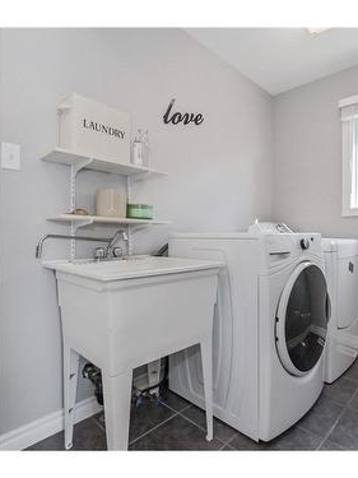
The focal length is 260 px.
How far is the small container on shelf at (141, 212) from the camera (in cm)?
142.7
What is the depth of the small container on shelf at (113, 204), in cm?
133.3
